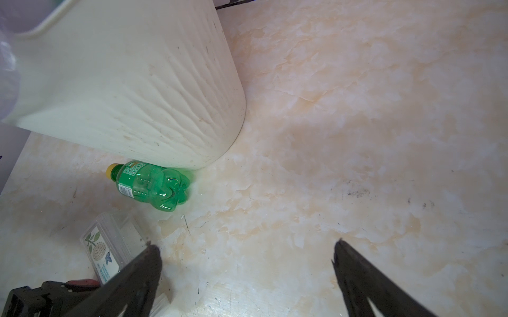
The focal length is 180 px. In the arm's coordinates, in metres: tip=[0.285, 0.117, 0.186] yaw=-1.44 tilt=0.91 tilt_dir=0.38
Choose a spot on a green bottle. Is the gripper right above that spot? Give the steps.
Green bottle: pixel (156, 185)
Where the gripper would land: (282, 238)
Error right in the picture: about -0.179 m
Error up in the picture: about 0.069 m
Picture right, in the arm's axes = (cos(yaw), sin(yaw)) = (cos(-1.44), sin(-1.44)) = (0.130, -0.991)
Picture up, in the arm's axes = (-sin(yaw), cos(yaw)) = (0.991, 0.130)
Move = error right * picture right + error up * picture up = -0.179 * (0.130, -0.991) + 0.069 * (0.991, 0.130) = (0.045, 0.186) m
Goal = tip + move = (0.285, 0.117) + (0.045, 0.186) = (0.330, 0.303) m
Length of the move = sqrt(0.045^2 + 0.186^2) = 0.191 m
Lined up (within 0.02 m)? 0.191 >= 0.02, so no
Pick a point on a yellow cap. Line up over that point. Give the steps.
Yellow cap: pixel (112, 166)
Where the gripper would land: (282, 238)
Error right in the picture: about -0.292 m
Error up in the picture: about 0.110 m
Picture right, in the arm's axes = (cos(yaw), sin(yaw)) = (cos(-1.44), sin(-1.44)) = (0.130, -0.991)
Picture up, in the arm's axes = (-sin(yaw), cos(yaw)) = (0.991, 0.130)
Move = error right * picture right + error up * picture up = -0.292 * (0.130, -0.991) + 0.110 * (0.991, 0.130) = (0.071, 0.304) m
Goal = tip + move = (0.285, 0.117) + (0.071, 0.304) = (0.356, 0.421) m
Length of the move = sqrt(0.071^2 + 0.304^2) = 0.312 m
Already lined up (within 0.02 m)? 0.312 >= 0.02, so no
